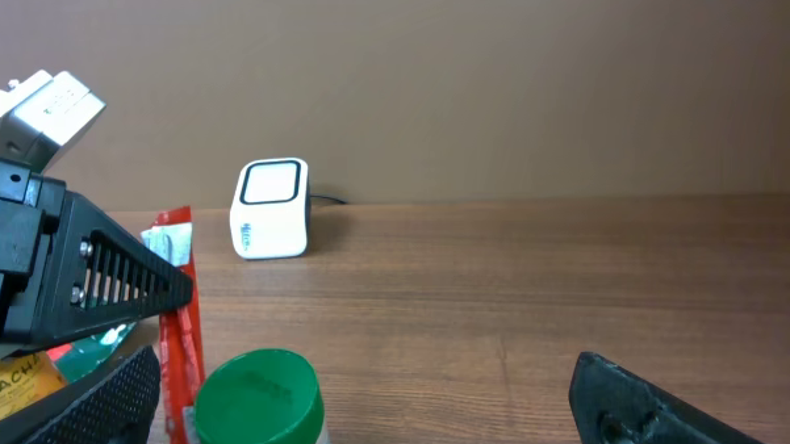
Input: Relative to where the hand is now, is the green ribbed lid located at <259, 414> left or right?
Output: Left.
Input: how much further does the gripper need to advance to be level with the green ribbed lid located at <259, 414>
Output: 3.2 in.
